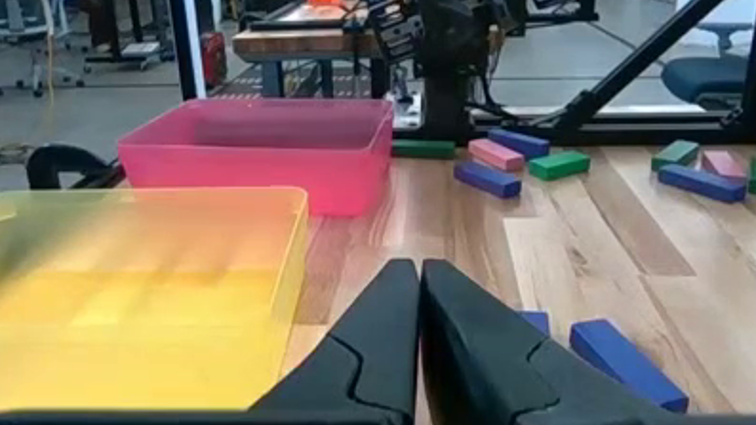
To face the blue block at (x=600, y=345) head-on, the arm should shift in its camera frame down.
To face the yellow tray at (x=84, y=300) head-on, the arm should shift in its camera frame down.
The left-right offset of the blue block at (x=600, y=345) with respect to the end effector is 12.7 cm right.
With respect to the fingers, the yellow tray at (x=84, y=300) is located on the left.
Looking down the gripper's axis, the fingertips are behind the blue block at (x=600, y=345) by 21.0 cm.
